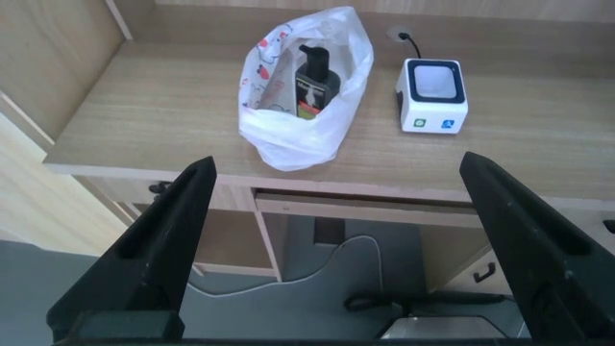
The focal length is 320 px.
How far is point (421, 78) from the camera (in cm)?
51.5
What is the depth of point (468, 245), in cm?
79.2
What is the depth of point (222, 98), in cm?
57.6
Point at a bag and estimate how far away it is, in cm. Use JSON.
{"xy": [279, 135], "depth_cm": 43.8}
